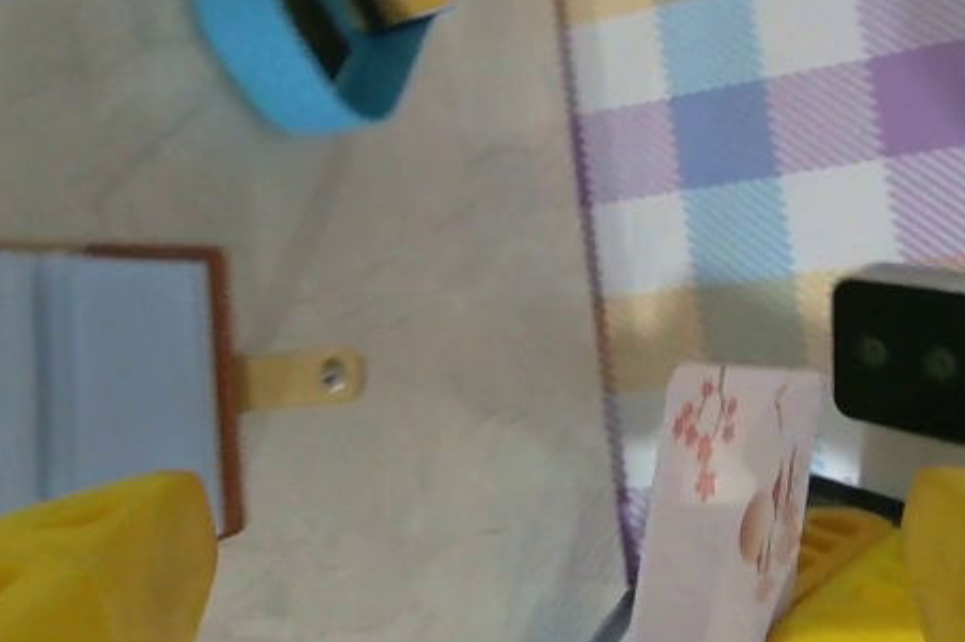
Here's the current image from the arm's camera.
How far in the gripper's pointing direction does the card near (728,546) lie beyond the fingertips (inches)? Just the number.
1.4
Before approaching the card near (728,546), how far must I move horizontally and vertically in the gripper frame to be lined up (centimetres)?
right by 3.0, down by 4.5
